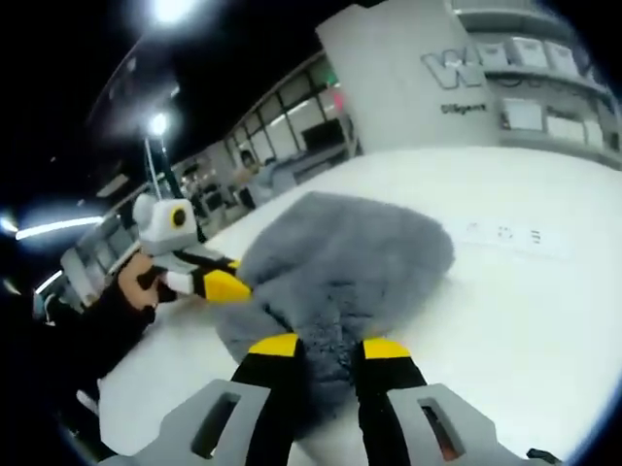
Prompt: camera to the spot at (397, 78) distance pls
Give it in cm. Round it.
Response: 175 centimetres

Prompt: Does the spot at (330, 393) fall at a range of less than 6 centimetres from the camera? Return a boolean.
Response: False

Prompt: Say how far the spot at (330, 393) is from the spot at (247, 121). Give it in cm. Round it.
Response: 606 centimetres

Prompt: Estimate the distance between the camera and the spot at (247, 121). Give it in cm. Round it.
Response: 465 centimetres

Prompt: Depth reading at the spot at (404, 96)? Give it in cm. Round it.
Response: 186 centimetres

Prompt: What's the depth of the spot at (419, 166) in this frame? Give it in cm. Round it.
Response: 50 centimetres

Prompt: distance camera the spot at (428, 175)
Give it in cm. Round it.
Response: 42 centimetres

Prompt: Range to the spot at (421, 195)? Give it in cm. Round it.
Response: 33 centimetres

